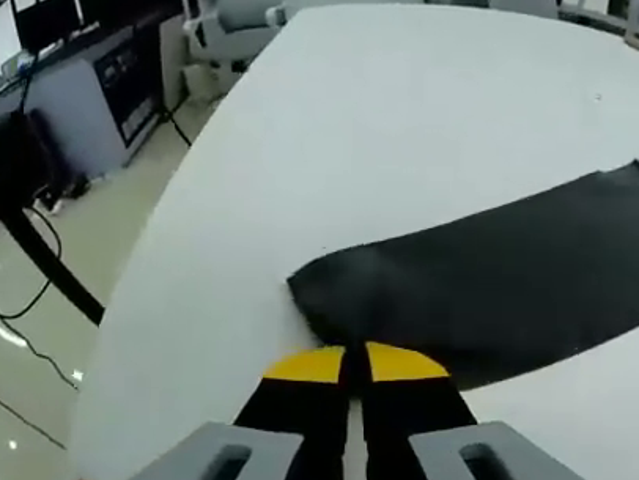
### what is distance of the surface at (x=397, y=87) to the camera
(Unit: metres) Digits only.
0.335

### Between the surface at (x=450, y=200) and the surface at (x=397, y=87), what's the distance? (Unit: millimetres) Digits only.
189

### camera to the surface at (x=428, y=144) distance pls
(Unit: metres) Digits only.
0.255

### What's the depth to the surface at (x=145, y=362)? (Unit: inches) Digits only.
6.2

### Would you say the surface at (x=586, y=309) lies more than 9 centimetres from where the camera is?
yep

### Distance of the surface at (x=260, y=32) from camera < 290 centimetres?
yep

